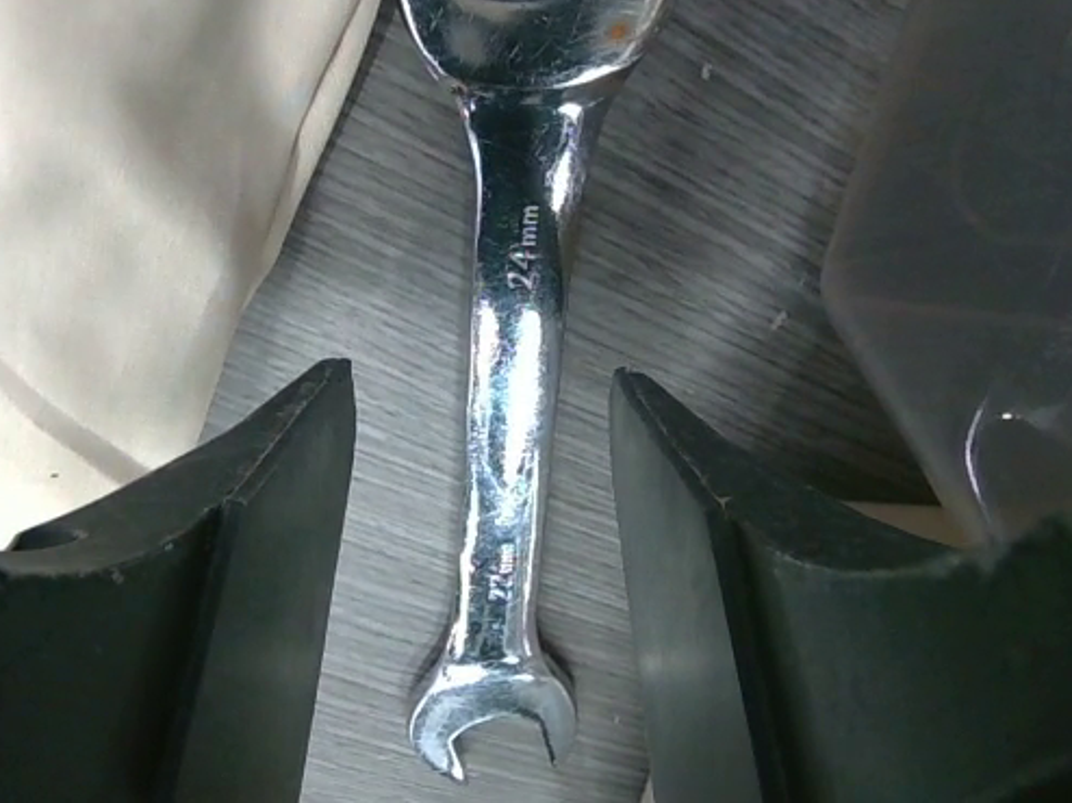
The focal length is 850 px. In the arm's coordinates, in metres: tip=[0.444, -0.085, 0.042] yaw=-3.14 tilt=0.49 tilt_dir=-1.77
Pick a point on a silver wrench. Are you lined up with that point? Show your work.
Silver wrench: at (524, 261)
Going straight down, the gripper lands at: (468, 329)
Gap right in the image ≈ 0.010 m
Gap up in the image ≈ 0.015 m
Image right, in the arm's axes = (cos(yaw), sin(yaw)) = (cos(-3.14), sin(-3.14)) = (-1.000, -0.002)
Image up, in the arm's axes = (-sin(yaw), cos(yaw)) = (0.002, -1.000)
Move = gap right * image right + gap up * image up = 0.010 * (-1.000, -0.002) + 0.015 * (0.002, -1.000) = (-0.010, -0.015) m
Goal = tip + move = (0.444, -0.085) + (-0.010, -0.015) = (0.434, -0.100) m
Distance to move = sqrt((-0.010)^2 + (-0.015)^2) = 0.018 m
Lined up (within 0.02 m)? 0.018 < 0.02, so yes
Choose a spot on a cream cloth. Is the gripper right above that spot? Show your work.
Cream cloth: at (35, 133)
Going straight down, the gripper lands at: (468, 329)
Gap right in the image ≈ -0.063 m
Gap up in the image ≈ 0.047 m
Image right, in the arm's axes = (cos(yaw), sin(yaw)) = (cos(-3.14), sin(-3.14)) = (-1.000, -0.002)
Image up, in the arm's axes = (-sin(yaw), cos(yaw)) = (0.002, -1.000)
Move = gap right * image right + gap up * image up = -0.063 * (-1.000, -0.002) + 0.047 * (0.002, -1.000) = (0.063, -0.047) m
Goal = tip + move = (0.444, -0.085) + (0.063, -0.047) = (0.507, -0.132) m
Distance to move = sqrt(0.063^2 + (-0.047)^2) = 0.079 m
Lined up (within 0.02 m)? 0.079 >= 0.02, so no
